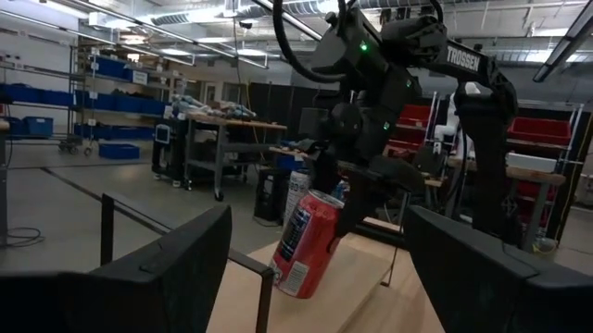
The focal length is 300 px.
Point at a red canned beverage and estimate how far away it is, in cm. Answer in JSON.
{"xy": [308, 242], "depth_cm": 33.5}
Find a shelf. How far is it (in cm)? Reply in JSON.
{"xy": [365, 283], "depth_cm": 45.9}
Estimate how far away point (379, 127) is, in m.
0.338
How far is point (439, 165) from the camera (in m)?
2.763
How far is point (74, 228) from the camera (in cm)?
220.7
